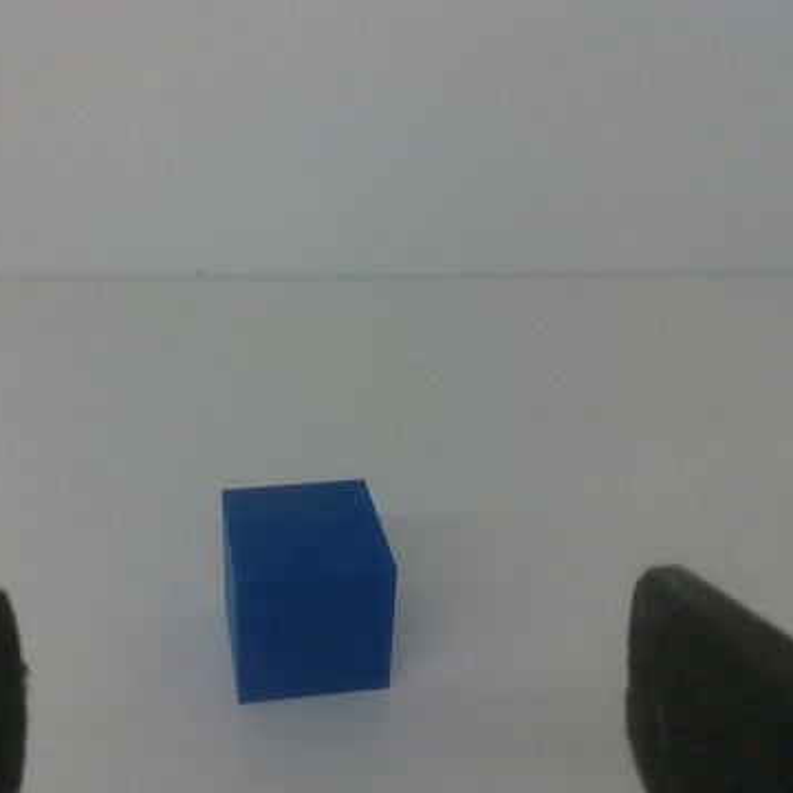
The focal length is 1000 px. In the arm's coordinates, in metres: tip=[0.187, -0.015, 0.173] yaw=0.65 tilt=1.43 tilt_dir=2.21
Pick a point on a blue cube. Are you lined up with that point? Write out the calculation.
Blue cube: pixel (307, 582)
Spot straight below the gripper: below the picture
Offset right in the picture ~ 0.000 m
Offset up in the picture ~ 0.151 m
Picture right, in the arm's axes = (cos(yaw), sin(yaw)) = (cos(0.65), sin(0.65)) = (0.796, 0.605)
Picture up, in the arm's axes = (-sin(yaw), cos(yaw)) = (-0.605, 0.796)
Move = offset right * picture right + offset up * picture up = 0.000 * (0.796, 0.605) + 0.151 * (-0.605, 0.796) = (-0.091, 0.120) m
New position = tip + move = (0.187, -0.015) + (-0.091, 0.120) = (0.096, 0.105) m
Length of the move = sqrt((-0.091)**2 + 0.120**2) = 0.151 m
Lined up (within 0.02 m)? 0.151 >= 0.02, so no
